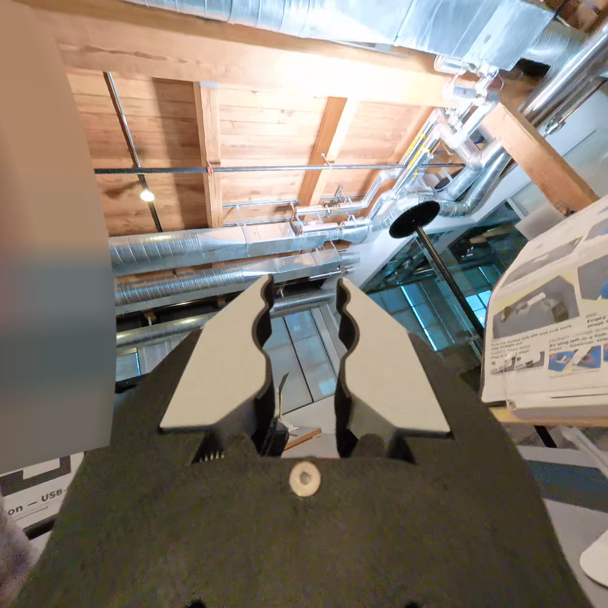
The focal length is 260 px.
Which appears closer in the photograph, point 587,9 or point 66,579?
point 66,579

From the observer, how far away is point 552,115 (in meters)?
2.28

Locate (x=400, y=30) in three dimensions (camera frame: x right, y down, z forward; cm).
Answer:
(54.4, -154.9, 144.3)

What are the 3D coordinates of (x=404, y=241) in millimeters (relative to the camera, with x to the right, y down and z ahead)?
(1412, -881, 3593)

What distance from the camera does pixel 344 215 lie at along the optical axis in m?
4.19

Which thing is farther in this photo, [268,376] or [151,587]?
[268,376]

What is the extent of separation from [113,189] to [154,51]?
1.64m

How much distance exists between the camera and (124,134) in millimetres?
2144

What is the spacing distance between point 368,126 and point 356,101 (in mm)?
706

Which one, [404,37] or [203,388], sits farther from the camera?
[404,37]

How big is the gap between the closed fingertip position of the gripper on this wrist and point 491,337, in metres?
0.45

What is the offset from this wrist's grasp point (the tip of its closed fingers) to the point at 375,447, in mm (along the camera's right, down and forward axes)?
(16, 48, -94)

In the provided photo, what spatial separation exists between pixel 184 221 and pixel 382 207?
8.822 feet

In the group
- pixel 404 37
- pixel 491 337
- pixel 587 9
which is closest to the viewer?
pixel 491 337

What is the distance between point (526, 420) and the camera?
33.2cm

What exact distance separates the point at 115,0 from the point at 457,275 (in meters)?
4.98

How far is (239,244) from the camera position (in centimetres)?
307.9

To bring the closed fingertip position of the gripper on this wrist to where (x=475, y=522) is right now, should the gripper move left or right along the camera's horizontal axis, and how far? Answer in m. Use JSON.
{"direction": "right", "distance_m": 0.029}

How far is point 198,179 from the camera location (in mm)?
2816

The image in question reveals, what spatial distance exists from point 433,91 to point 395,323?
298.8 centimetres

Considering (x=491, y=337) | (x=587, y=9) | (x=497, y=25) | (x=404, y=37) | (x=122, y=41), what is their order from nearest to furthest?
(x=491, y=337)
(x=122, y=41)
(x=404, y=37)
(x=497, y=25)
(x=587, y=9)

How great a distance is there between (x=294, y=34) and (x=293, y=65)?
36.7cm

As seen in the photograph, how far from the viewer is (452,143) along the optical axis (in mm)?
2427

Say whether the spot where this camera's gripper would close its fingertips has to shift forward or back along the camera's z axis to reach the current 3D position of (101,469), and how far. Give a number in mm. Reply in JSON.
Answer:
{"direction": "back", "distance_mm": 98}

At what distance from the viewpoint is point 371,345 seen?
87 mm

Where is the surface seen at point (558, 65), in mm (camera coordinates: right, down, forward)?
(2113, -1982, 2116)

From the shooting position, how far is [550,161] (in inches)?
80.14
